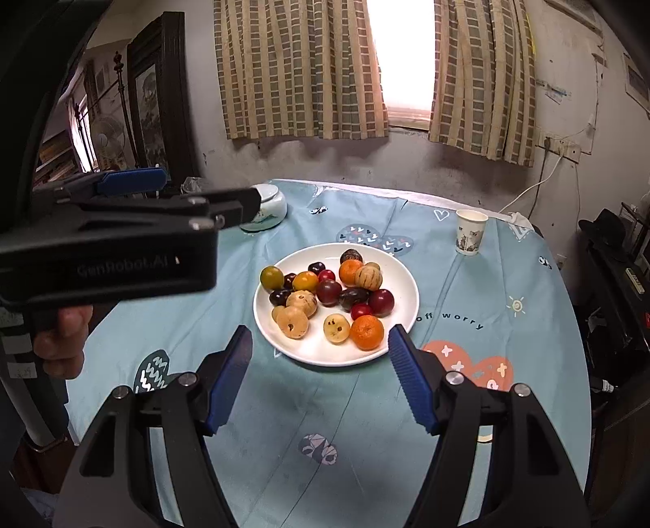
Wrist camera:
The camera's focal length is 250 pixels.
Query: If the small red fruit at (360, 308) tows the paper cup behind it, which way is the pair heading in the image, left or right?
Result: left
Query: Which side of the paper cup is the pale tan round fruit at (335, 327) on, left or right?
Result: left
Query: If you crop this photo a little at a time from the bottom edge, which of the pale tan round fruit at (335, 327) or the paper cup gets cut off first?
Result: the pale tan round fruit
